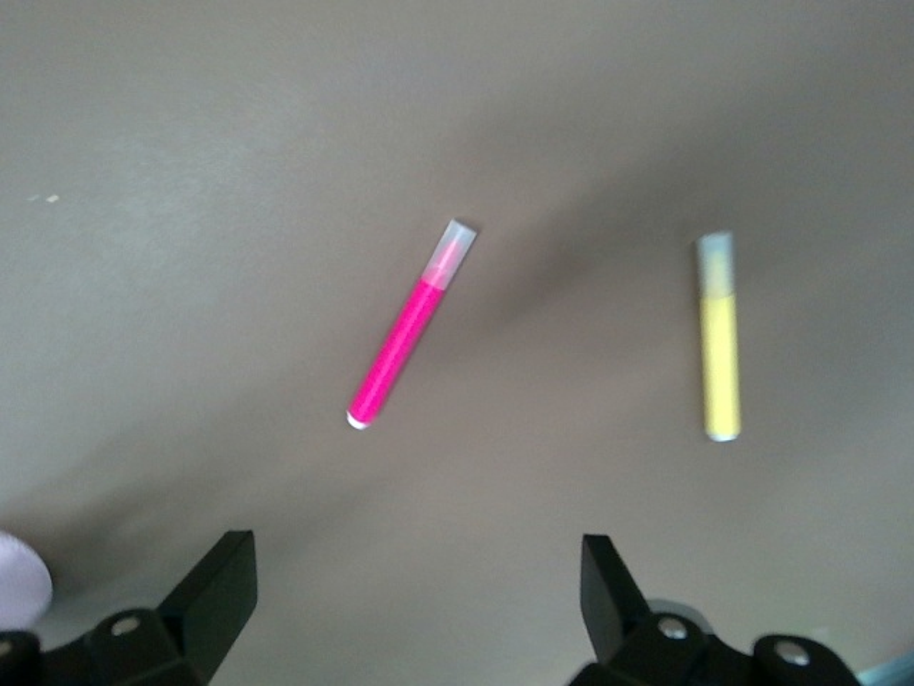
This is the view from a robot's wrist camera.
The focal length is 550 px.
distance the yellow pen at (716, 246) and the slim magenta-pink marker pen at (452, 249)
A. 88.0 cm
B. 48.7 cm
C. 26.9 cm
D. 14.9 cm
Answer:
D. 14.9 cm
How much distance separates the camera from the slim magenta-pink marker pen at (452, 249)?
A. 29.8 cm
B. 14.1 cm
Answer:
A. 29.8 cm
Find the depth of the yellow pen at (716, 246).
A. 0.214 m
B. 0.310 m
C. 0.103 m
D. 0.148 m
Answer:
B. 0.310 m
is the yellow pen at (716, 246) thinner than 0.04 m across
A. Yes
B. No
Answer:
A. Yes
